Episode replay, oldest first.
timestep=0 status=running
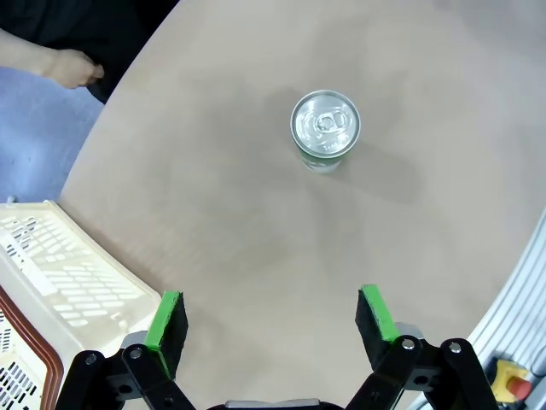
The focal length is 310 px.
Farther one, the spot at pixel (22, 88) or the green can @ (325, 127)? The spot at pixel (22, 88).
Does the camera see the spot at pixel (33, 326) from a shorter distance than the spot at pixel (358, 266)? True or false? True.
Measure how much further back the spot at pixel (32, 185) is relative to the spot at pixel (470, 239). 109.5 cm.
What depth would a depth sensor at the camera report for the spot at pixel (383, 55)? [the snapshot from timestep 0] 33.5 cm.
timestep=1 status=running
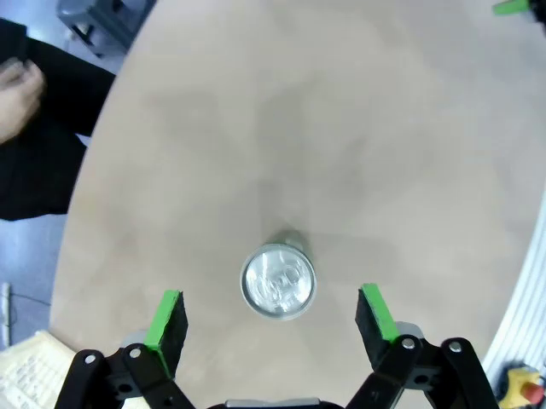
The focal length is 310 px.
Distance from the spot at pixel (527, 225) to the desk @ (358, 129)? 26.3 cm.
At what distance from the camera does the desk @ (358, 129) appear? 32.8 cm.
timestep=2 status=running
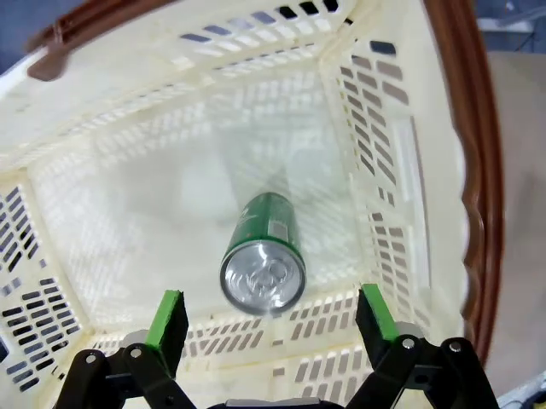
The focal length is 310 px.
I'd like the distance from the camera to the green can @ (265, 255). 17.5 cm.
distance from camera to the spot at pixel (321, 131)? 28.1 cm.
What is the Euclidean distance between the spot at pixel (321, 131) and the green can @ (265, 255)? 15.4 cm.
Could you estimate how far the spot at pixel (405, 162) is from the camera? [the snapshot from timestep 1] 32.3 cm.
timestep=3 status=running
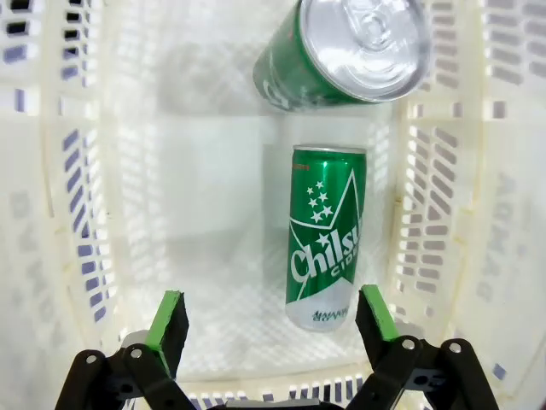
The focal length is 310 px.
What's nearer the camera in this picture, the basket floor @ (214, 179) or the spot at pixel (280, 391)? The basket floor @ (214, 179).
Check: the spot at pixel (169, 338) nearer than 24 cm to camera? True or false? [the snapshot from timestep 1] True.
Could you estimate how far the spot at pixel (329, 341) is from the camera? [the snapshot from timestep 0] 35.5 cm.
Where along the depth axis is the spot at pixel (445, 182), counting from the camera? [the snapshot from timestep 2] 10.9 cm.
